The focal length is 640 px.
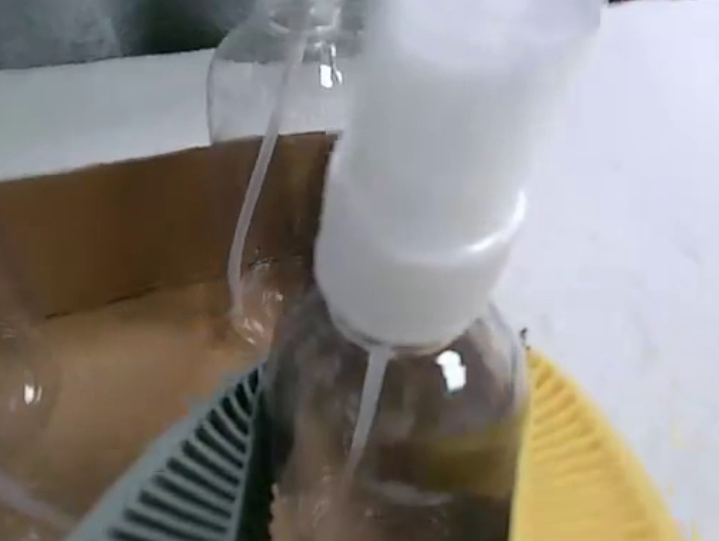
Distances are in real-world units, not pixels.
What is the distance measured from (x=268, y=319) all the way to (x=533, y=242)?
12.1cm

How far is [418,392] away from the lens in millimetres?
89

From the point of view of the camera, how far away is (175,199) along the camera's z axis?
0.222 meters

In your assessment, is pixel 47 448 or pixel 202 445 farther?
pixel 47 448

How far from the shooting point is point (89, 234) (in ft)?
0.715

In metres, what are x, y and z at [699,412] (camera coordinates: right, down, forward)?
(0.115, 0.048, 0.216)

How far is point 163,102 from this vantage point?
1.097 ft

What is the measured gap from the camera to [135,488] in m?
0.089

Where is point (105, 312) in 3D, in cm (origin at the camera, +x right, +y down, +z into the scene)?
(-9.2, 1.5, 23.7)

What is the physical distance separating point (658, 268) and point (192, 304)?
18.9 cm

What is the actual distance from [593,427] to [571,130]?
27.4cm

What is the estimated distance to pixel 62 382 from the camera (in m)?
0.217

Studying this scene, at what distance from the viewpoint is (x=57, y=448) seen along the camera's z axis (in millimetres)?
203

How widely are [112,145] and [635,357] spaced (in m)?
0.248

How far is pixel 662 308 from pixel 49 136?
0.283 m

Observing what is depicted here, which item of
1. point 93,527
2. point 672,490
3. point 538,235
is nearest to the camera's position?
point 93,527

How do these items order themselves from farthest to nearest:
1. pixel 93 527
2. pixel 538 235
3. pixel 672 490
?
pixel 538 235, pixel 672 490, pixel 93 527

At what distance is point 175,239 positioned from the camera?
0.232 metres

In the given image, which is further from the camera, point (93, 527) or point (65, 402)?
point (65, 402)

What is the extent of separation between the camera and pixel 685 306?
25.2cm

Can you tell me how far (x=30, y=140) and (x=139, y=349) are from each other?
142mm

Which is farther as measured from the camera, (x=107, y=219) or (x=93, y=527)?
(x=107, y=219)

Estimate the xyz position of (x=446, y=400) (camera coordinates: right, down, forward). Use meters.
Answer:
(0.012, 0.018, 0.090)
